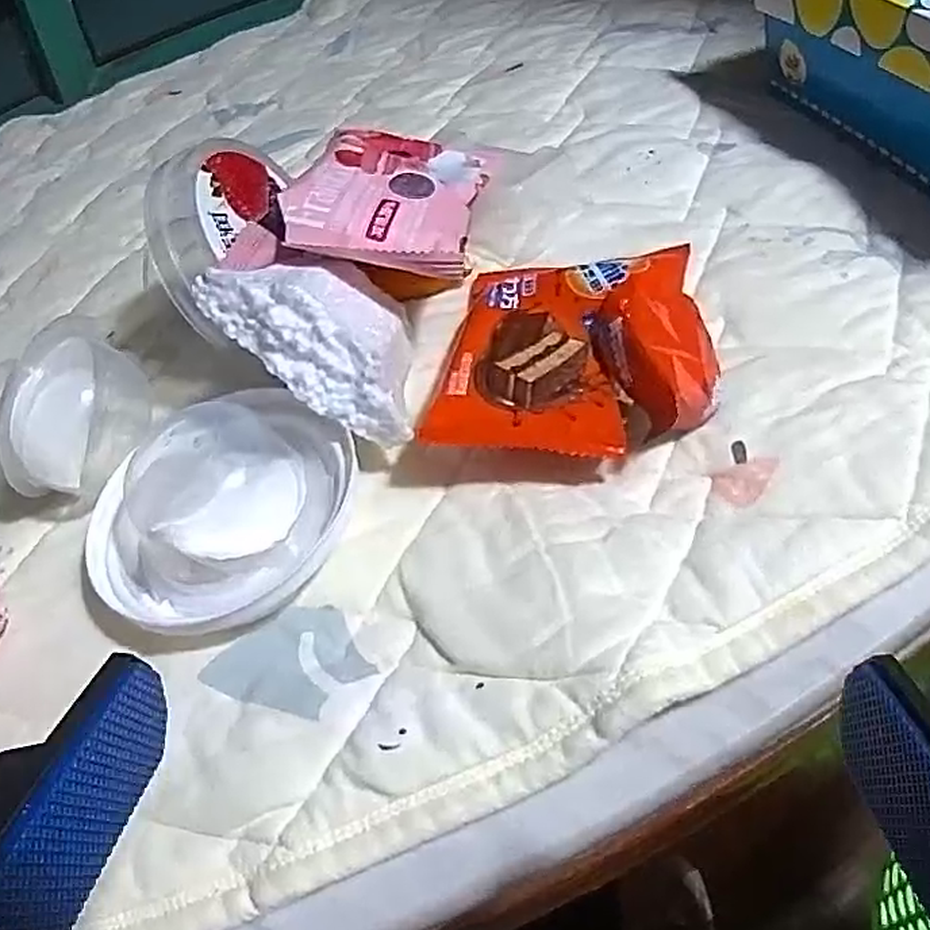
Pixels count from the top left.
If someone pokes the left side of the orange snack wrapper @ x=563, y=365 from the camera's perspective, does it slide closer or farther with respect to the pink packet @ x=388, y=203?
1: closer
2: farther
2: farther

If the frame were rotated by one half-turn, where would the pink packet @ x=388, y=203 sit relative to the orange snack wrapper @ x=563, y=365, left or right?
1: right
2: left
1: right

